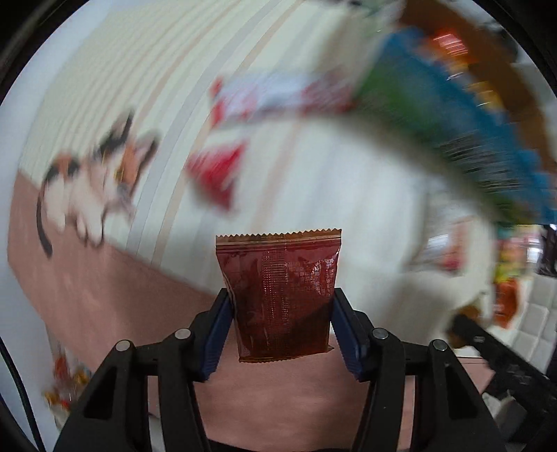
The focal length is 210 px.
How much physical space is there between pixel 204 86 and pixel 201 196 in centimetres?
12.5

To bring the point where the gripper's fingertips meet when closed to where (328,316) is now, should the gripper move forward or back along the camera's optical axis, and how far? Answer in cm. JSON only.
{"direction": "back", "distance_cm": 2.0}

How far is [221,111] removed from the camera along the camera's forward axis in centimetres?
17.6

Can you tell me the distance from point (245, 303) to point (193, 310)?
0.104 meters

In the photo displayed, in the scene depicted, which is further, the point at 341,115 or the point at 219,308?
the point at 341,115

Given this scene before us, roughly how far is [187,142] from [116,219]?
4.44 inches

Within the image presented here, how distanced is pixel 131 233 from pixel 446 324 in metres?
0.374

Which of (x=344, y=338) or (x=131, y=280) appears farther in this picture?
(x=131, y=280)

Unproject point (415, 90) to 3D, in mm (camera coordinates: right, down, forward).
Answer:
(103, -110, 108)

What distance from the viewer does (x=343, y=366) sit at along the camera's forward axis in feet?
0.615

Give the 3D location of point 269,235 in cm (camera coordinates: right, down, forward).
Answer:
(-0.5, 0.0, 10.2)

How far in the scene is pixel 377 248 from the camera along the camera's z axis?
0.179 m

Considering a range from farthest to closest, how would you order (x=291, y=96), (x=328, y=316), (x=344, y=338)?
1. (x=291, y=96)
2. (x=328, y=316)
3. (x=344, y=338)

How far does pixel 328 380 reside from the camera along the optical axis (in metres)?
0.188

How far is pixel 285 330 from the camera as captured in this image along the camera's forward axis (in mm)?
111

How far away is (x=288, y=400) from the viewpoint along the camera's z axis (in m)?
0.189

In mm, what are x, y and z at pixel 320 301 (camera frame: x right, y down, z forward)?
(22, 34, 108)

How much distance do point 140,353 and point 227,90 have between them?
22.5 cm

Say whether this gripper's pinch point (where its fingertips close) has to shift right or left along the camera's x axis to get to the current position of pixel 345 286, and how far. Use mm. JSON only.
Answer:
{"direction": "right", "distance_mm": 59}

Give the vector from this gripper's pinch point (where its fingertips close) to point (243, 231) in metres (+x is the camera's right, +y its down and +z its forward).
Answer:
(-0.030, -0.039, 0.048)

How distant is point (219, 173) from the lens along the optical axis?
178 mm

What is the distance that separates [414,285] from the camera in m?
0.182

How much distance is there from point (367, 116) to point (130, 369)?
25.0 cm

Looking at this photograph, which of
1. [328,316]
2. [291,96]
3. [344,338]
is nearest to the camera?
[344,338]

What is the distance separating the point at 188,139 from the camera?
0.585ft

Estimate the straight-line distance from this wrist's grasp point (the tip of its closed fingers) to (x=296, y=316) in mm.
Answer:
25
